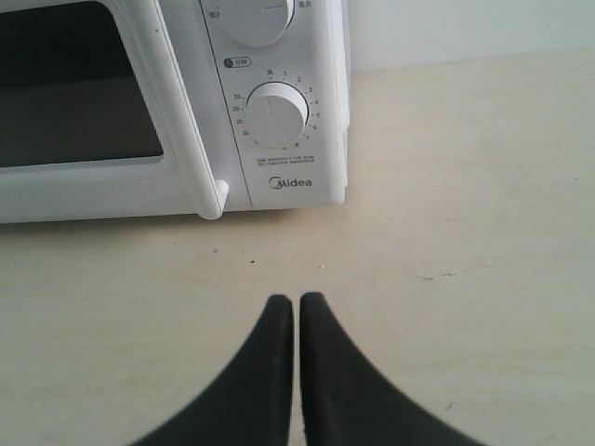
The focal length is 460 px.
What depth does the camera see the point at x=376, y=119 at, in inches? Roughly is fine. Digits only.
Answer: 22
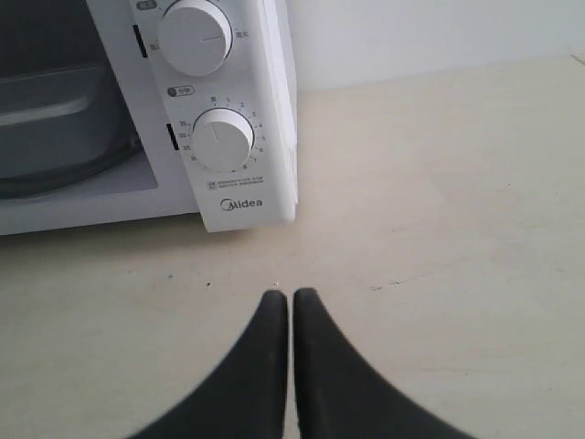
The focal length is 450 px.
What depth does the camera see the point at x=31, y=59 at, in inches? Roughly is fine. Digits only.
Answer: 20
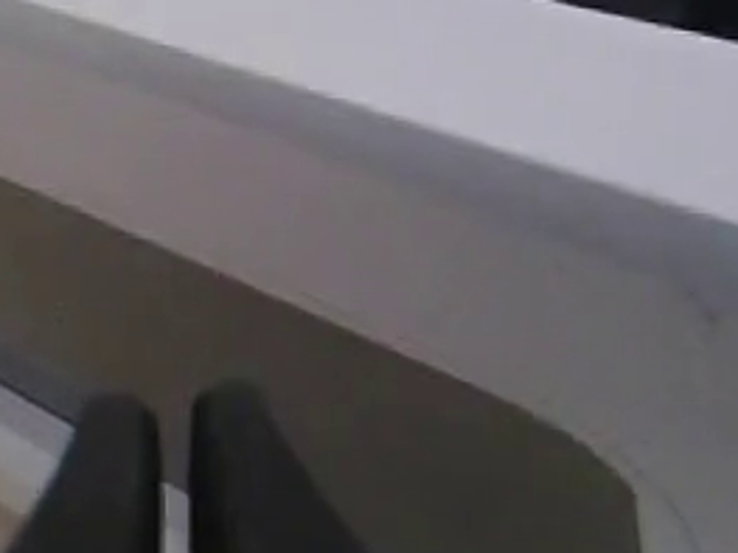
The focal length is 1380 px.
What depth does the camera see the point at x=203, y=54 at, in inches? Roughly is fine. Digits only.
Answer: 7
